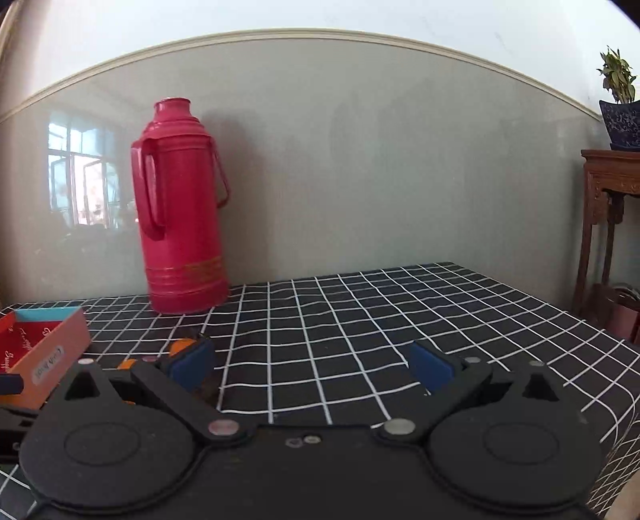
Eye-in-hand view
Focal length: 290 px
Input: How far back is the point at (173, 181) relative to the point at (311, 399), as seen by the camera? Give it in mm.
Output: 152 millimeters.
Input: I want to know how far the point at (563, 199) is from the camera. Give it in mm.
Output: 681 millimeters.
Input: The point at (491, 205) vs the point at (327, 71): is the first one nearer the camera? Return a boolean.
Output: False
Input: Which is the closer of the two, the point at (69, 380) or the point at (449, 92)?
Output: The point at (69, 380).
